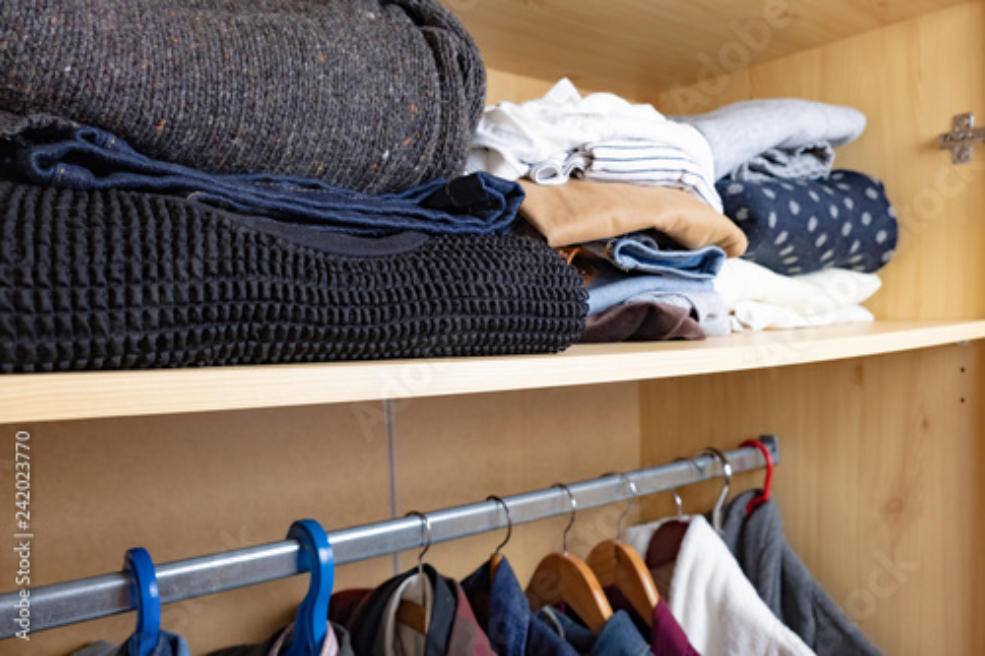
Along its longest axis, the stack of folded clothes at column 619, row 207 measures 0.32 metres.
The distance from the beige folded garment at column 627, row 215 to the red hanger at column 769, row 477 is 0.57 metres.
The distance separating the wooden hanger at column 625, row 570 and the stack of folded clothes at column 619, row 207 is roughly 0.43 metres.
